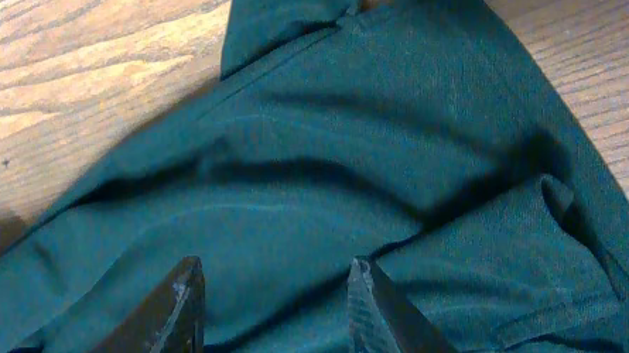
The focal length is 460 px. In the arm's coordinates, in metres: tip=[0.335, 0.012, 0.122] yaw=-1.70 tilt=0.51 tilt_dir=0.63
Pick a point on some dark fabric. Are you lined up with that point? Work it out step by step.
Dark fabric: at (383, 141)
Where the gripper would land: (377, 182)
Offset right in the image ≈ 0.003 m
Offset up in the image ≈ 0.019 m
Image right, in the arm's axes = (cos(yaw), sin(yaw)) = (cos(-1.70), sin(-1.70)) = (-0.129, -0.992)
Image up, in the arm's axes = (-sin(yaw), cos(yaw)) = (0.992, -0.129)
Move = offset right · image right + offset up · image up = 0.003 · (-0.129, -0.992) + 0.019 · (0.992, -0.129) = (0.018, -0.005) m
New position = tip + move = (0.335, 0.012) + (0.018, -0.005) = (0.353, 0.007) m
Length of the move = √(0.018² + (-0.005)²) = 0.019 m
Lined up (within 0.02 m)? 0.019 < 0.02, so yes
